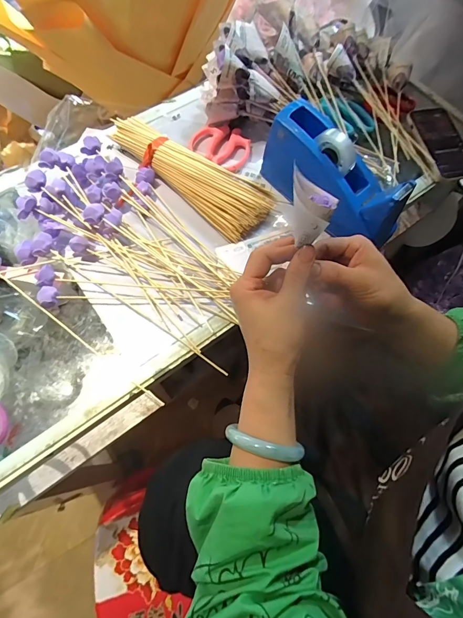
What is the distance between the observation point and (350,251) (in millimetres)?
332

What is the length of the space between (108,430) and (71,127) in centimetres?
49.7

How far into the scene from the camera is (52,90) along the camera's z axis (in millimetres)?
1026

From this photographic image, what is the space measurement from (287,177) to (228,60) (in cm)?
16.8

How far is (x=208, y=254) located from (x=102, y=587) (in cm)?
60.1

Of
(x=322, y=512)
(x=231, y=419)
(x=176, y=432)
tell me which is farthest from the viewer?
(x=176, y=432)

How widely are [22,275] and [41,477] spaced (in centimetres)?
30.2

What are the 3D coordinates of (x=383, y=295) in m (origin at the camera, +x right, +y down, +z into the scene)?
(0.137, -0.013, 0.318)

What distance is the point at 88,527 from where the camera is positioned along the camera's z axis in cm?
100.4

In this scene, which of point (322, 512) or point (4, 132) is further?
point (4, 132)

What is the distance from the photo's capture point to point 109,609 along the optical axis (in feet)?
1.957

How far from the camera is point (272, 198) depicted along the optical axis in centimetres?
52.5

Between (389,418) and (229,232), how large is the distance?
1.110ft

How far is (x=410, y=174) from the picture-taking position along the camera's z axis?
22.13 inches

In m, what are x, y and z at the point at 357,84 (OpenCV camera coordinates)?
(0.211, -0.374, 0.587)

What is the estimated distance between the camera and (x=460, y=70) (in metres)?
0.707

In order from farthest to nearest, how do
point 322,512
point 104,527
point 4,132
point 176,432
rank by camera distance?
point 4,132 > point 176,432 > point 104,527 > point 322,512

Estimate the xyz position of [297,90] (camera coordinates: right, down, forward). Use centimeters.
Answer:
(10.2, -33.6, 54.3)

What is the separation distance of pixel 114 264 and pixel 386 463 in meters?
0.431

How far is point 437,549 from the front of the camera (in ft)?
0.751

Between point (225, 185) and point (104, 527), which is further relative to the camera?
point (104, 527)

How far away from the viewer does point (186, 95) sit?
23.64 inches

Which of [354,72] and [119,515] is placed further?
[119,515]
